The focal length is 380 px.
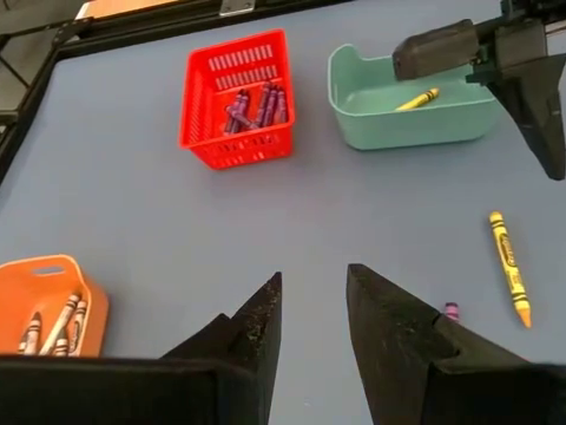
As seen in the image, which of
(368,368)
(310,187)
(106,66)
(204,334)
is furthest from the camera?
(106,66)

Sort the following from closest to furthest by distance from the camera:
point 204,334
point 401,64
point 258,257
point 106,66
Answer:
point 204,334
point 401,64
point 258,257
point 106,66

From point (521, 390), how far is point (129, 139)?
0.49 meters

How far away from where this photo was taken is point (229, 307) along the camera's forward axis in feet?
1.07

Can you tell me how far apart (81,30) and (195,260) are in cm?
50.3

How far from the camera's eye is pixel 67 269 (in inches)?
12.99

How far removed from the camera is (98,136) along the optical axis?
48.6 centimetres

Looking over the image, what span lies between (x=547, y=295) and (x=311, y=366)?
0.18 metres

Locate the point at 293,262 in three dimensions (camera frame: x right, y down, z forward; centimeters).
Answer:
(0.8, 4.4, 33.6)

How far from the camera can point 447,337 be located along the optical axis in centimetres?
6.5

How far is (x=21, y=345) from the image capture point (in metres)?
0.34

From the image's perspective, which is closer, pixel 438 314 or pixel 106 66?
pixel 438 314

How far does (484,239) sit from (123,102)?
462mm

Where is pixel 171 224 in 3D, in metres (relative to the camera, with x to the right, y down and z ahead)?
(-0.114, 0.013, 0.385)

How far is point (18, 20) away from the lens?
8.744 feet

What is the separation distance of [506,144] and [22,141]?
0.59 metres

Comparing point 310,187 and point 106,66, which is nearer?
point 310,187

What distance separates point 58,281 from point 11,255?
0.377 feet

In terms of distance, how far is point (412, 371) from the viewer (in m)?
0.07

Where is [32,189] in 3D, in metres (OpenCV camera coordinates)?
(-0.311, -0.029, 0.460)

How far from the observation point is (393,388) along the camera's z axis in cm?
7.4

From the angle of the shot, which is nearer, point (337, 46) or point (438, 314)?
point (438, 314)

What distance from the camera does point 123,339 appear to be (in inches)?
13.00
